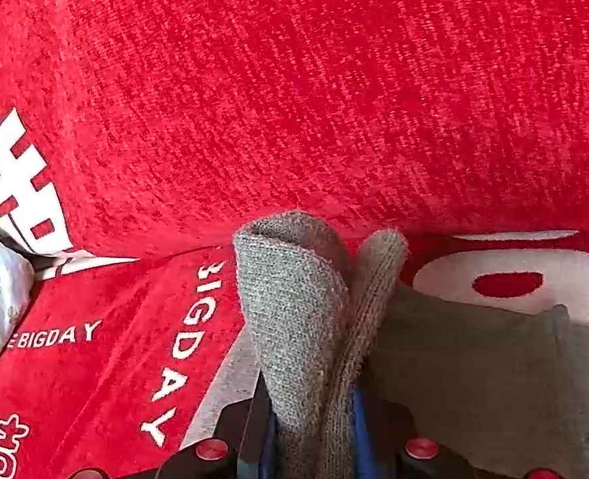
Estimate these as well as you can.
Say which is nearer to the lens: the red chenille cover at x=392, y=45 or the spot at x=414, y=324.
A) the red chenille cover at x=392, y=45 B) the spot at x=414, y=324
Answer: A
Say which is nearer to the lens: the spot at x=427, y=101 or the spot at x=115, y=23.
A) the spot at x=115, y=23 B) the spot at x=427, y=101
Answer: B
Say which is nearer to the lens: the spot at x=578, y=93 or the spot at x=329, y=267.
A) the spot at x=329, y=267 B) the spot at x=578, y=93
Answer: A
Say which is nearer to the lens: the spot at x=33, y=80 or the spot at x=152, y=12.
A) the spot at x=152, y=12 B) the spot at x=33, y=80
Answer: A
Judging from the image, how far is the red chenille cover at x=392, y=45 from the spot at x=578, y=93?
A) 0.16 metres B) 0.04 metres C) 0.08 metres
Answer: C
